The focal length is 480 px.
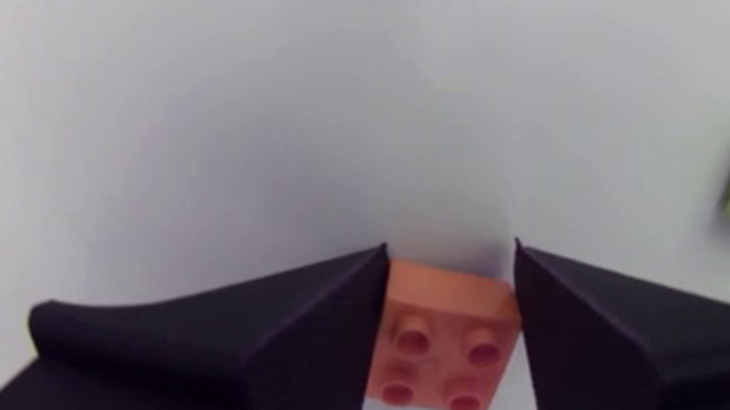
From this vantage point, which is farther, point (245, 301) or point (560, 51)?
point (560, 51)

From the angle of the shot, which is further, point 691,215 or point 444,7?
point 691,215

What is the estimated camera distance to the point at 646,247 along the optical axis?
11.9cm

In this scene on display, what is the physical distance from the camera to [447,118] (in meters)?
0.105

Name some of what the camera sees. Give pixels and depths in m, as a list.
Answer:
- orange brick (436, 341): 0.101 m

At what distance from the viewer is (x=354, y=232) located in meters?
0.116

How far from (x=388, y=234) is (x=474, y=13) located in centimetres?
5.6

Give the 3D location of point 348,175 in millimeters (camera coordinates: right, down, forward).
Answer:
(-4, -7, 110)

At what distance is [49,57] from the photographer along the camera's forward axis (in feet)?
0.327

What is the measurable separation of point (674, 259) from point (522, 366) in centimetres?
5.6

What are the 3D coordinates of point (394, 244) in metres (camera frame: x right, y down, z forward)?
(0.007, 0.010, 0.117)

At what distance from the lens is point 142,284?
4.85 inches

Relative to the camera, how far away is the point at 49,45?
98 millimetres

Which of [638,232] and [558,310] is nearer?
[558,310]

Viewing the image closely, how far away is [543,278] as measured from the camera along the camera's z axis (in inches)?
3.17

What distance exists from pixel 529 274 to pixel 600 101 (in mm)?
47

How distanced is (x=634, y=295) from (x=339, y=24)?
0.078m

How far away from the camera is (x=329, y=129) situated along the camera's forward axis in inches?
4.18
